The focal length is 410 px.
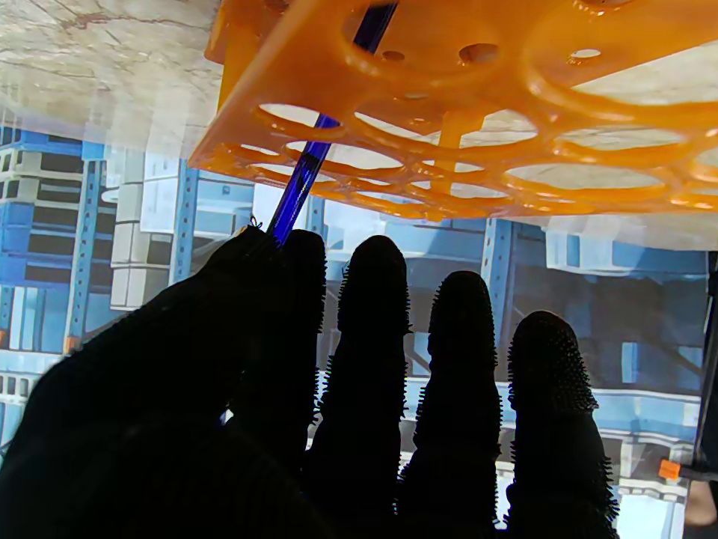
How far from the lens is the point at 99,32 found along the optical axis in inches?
6.70

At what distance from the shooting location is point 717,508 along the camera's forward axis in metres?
0.55

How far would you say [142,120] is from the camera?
305 mm

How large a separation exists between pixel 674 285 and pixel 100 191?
0.73 meters

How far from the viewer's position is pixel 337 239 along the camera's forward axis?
0.49 metres

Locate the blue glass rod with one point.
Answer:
(304,171)

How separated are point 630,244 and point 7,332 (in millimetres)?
750

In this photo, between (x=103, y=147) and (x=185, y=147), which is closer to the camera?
(x=185, y=147)

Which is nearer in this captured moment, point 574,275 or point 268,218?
point 268,218

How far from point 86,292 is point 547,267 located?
0.54 metres

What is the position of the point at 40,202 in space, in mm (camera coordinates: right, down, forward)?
(-344, -72, 431)

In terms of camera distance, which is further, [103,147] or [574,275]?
[574,275]

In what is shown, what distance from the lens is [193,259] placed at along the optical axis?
0.46 meters

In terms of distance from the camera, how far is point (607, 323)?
54.5 cm

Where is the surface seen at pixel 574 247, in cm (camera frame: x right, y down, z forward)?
(27.7, -2.8, 53.8)

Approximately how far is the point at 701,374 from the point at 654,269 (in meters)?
0.16

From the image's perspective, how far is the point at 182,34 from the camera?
0.527 feet

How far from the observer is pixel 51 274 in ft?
1.40
